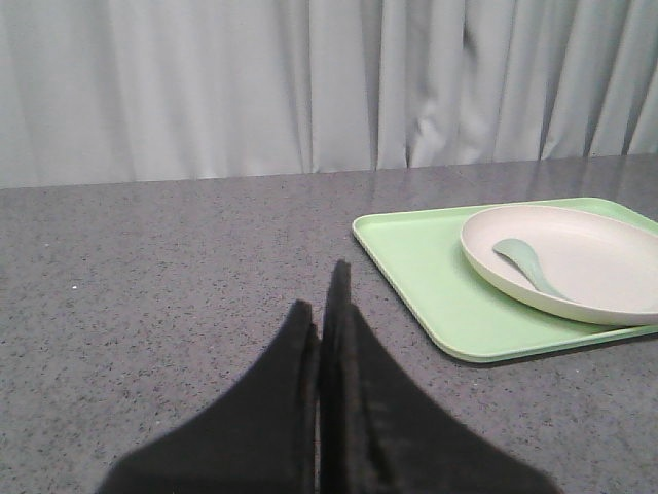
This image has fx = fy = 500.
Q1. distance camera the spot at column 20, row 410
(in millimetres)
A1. Roughly 334 mm.

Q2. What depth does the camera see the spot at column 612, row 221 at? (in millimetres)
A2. It's roughly 583 mm from the lens.

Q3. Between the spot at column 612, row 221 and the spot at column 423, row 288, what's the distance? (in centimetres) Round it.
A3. The distance is about 26 cm.

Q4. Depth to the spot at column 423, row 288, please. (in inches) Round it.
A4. I'd say 19 in.

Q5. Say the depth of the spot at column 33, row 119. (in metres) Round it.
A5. Around 0.66 m.

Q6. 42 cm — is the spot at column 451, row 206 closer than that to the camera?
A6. Nope.

